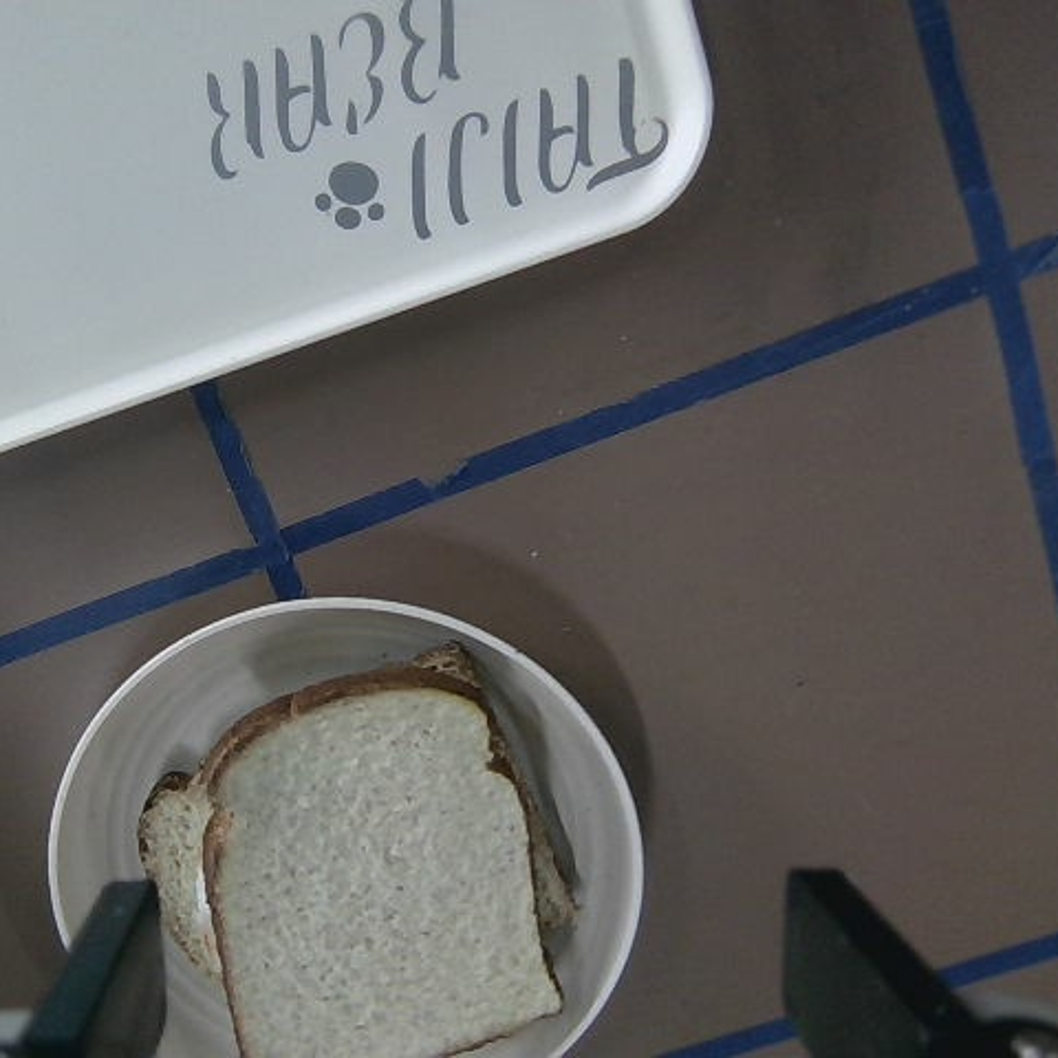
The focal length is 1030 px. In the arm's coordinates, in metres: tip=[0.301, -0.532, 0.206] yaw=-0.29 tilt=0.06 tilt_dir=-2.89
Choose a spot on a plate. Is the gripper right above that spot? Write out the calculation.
Plate: pixel (168, 715)
Spot straight below the gripper: (453, 636)
Error right in the picture ~ -0.096 m
Error up in the picture ~ -0.028 m
Picture right, in the arm's axes = (cos(yaw), sin(yaw)) = (cos(-0.29), sin(-0.29)) = (0.958, -0.286)
Picture up, in the arm's axes = (-sin(yaw), cos(yaw)) = (0.286, 0.958)
Move = error right * picture right + error up * picture up = -0.096 * (0.958, -0.286) + (-0.028) * (0.286, 0.958) = (-0.100, 0.001) m
Target = tip + move = (0.301, -0.532) + (-0.100, 0.001) = (0.201, -0.531) m
Distance to move = sqrt((-0.100)**2 + 0.001**2) = 0.100 m
Lined up (within 0.02 m)? 0.100 >= 0.02, so no
